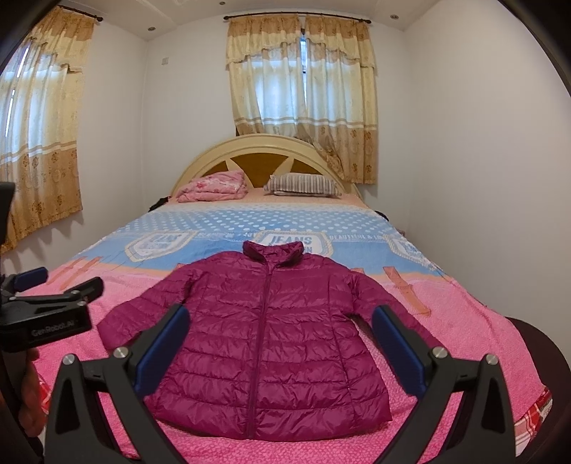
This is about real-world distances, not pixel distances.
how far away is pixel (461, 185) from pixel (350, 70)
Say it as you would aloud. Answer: one hundred forty centimetres
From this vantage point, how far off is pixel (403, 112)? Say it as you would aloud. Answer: one hundred sixty-four centimetres
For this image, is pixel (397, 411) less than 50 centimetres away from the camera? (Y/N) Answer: Y
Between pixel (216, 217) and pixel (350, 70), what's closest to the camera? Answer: pixel (216, 217)
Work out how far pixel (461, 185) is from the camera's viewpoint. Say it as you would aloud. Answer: one hundred eleven centimetres
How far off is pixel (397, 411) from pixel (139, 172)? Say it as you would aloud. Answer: two hundred seventy-seven centimetres
